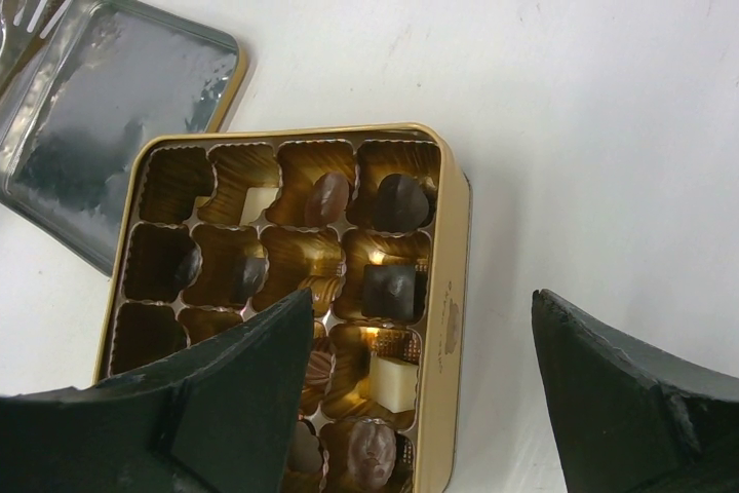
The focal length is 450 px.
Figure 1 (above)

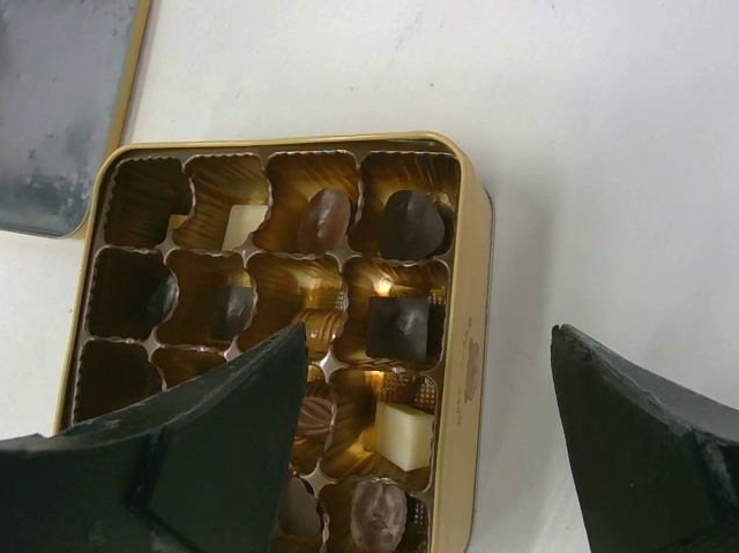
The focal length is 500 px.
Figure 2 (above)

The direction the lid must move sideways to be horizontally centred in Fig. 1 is right.
